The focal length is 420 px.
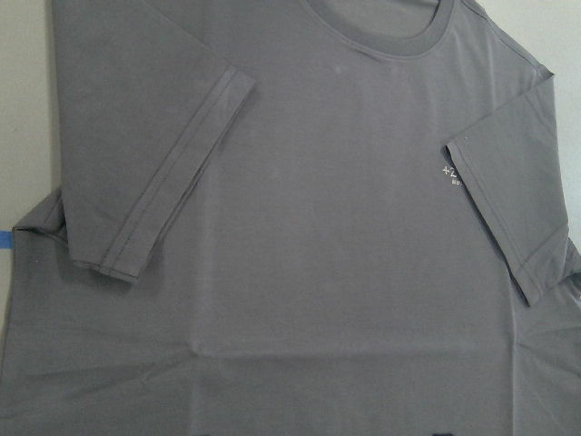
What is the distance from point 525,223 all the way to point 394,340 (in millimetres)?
196

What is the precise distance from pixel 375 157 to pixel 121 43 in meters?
0.211

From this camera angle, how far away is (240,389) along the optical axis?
278mm

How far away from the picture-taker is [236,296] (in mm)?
287

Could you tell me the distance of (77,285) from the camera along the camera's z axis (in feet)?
0.820

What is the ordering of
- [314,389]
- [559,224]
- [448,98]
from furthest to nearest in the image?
1. [559,224]
2. [448,98]
3. [314,389]

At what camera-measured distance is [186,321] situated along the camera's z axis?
0.888 feet

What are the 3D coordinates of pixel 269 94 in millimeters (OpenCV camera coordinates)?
(-17, -98, 327)

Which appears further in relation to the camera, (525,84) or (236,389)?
(525,84)

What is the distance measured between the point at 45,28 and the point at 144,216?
13.5 centimetres

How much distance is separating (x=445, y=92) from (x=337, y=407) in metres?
0.301

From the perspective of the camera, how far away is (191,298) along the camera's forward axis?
27.4cm

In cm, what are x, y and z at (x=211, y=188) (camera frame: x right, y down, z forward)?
(-5.5, -2.2, 29.3)

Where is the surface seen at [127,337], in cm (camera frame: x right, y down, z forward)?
(-9.9, 7.1, 25.6)

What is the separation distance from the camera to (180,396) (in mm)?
262

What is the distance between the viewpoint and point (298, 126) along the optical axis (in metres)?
0.332

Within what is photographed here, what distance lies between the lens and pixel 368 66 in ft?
1.224

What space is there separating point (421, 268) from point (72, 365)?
266mm

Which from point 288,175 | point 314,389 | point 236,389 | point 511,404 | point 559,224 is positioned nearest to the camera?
point 236,389

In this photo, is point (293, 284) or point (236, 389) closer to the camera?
point (236, 389)

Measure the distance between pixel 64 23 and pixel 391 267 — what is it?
0.292m

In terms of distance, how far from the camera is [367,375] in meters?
0.317

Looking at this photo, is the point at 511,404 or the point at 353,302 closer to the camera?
the point at 353,302
